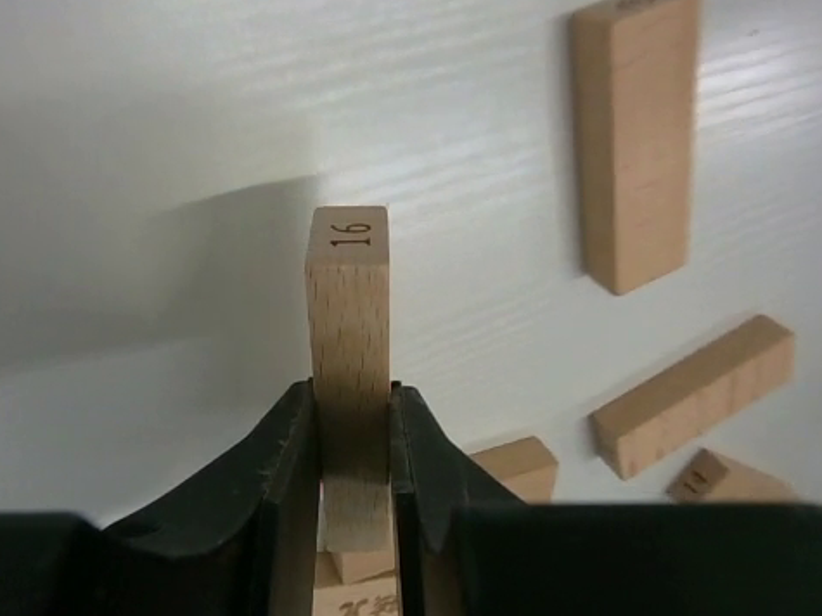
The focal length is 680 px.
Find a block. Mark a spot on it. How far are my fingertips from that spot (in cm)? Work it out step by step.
Where the fingertips would meet: pixel (354, 398), depth: about 14.9 cm
Block: pixel (634, 40), depth: about 14.9 cm
Ahead = object depth - fingertip depth = 14.9 - 14.9 = 0.0 cm
Right of the fingertips: about 6.2 cm
Down from the fingertips: about -7.9 cm
Distance = sqrt(ahead^2 + right^2 + down^2) = sqrt(0.0^2 + 6.2^2 + (-7.9)^2) = 10.0 cm
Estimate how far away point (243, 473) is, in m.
0.09
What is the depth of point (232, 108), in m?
0.14
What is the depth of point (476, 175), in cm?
16.6
